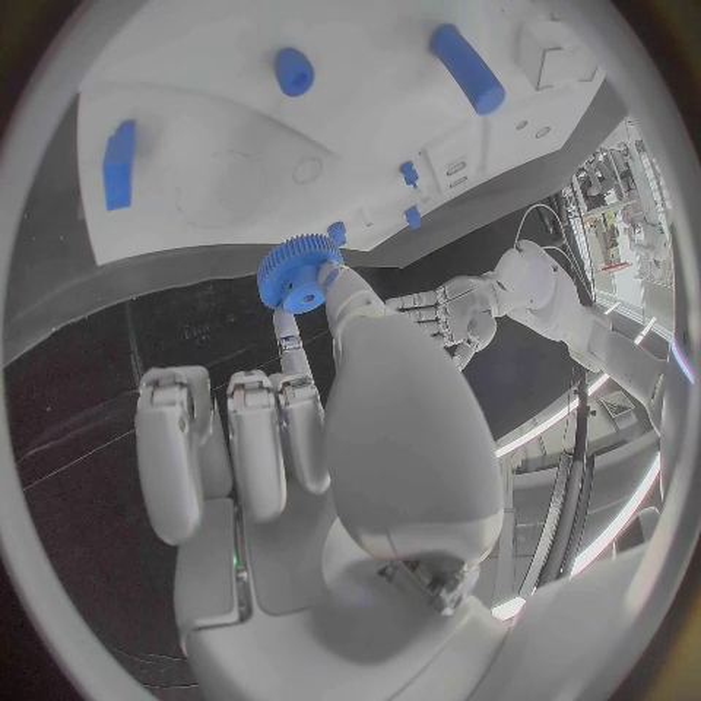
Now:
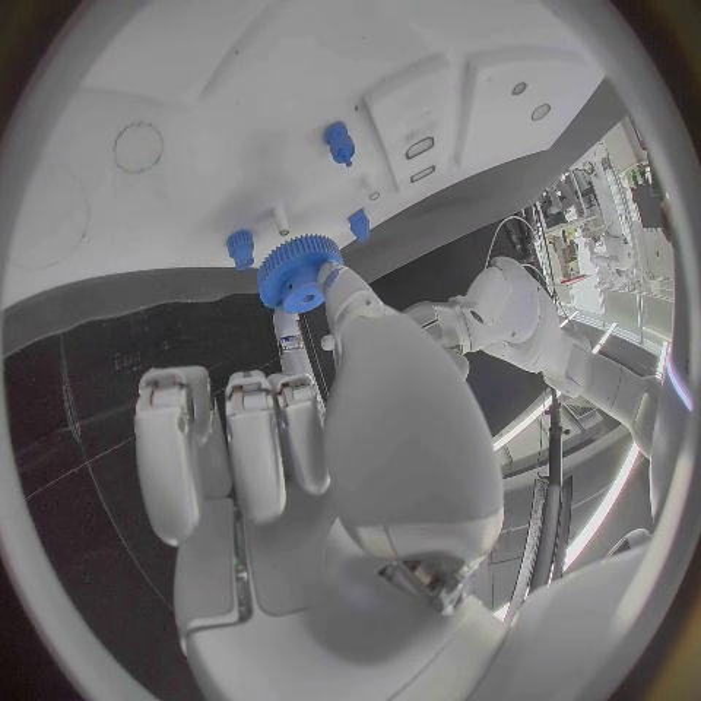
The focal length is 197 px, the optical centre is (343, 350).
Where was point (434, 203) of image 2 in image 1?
[468, 197]
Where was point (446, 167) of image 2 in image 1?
[474, 174]
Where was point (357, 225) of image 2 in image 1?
[410, 216]
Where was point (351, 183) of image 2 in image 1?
[410, 191]
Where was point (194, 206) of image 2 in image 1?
[321, 205]
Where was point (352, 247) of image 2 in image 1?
[404, 232]
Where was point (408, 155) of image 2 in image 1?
[448, 173]
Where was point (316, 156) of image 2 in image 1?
[393, 179]
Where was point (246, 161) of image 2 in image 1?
[357, 182]
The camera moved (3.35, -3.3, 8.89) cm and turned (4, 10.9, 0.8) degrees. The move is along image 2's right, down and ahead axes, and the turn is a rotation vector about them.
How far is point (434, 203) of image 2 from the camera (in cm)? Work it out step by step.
Same point in image 1: (468, 197)
Lens distortion: too large to triangulate
Estimated depth ≈ 24.2 cm
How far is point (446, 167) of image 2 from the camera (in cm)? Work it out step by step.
Same point in image 1: (474, 174)
Lens distortion: too large to triangulate
Estimated depth ≈ 14.7 cm
